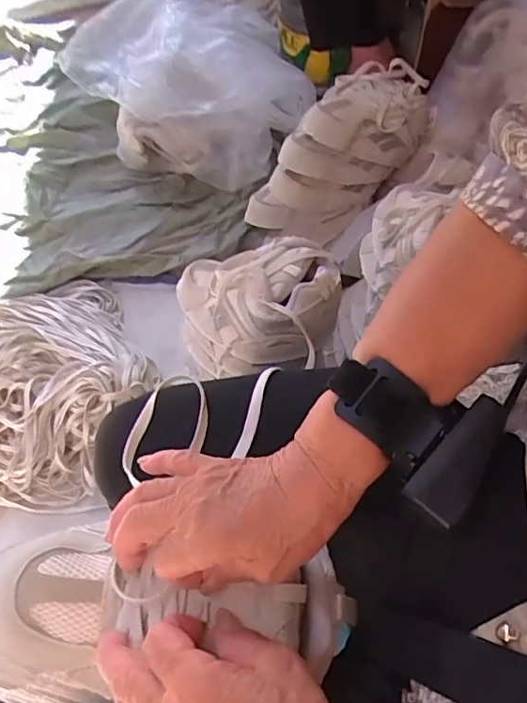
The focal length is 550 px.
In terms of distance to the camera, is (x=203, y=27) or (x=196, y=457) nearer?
(x=196, y=457)

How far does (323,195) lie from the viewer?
2.766 ft

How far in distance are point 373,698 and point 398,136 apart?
758mm

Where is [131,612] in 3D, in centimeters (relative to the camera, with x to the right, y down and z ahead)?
(-7.6, 15.1, 31.2)

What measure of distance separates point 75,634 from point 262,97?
3.197 feet

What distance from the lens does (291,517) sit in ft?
0.88

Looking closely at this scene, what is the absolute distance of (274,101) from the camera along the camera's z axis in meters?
1.05

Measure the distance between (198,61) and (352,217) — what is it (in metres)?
0.43

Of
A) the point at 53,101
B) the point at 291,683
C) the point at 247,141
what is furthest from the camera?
the point at 53,101

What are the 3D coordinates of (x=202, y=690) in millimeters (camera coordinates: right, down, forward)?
(-28, 155, 241)

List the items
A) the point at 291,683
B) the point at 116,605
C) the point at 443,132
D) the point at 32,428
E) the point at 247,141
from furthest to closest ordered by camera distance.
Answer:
the point at 247,141
the point at 443,132
the point at 32,428
the point at 116,605
the point at 291,683

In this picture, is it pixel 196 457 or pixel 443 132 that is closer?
pixel 196 457

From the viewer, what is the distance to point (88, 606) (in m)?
0.32

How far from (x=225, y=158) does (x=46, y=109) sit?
451 mm

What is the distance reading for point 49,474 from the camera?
2.689 feet

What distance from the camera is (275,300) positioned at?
0.56 m

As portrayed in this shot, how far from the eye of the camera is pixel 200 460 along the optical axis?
327mm

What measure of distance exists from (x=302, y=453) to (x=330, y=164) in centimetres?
62.1

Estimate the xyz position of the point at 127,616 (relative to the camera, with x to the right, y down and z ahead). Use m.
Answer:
(-0.078, 0.153, 0.311)

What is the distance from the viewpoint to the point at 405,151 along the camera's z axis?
34.07 inches

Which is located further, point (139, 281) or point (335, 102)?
point (139, 281)

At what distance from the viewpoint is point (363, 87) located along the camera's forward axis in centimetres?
83.5

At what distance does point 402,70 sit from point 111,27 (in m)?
0.64
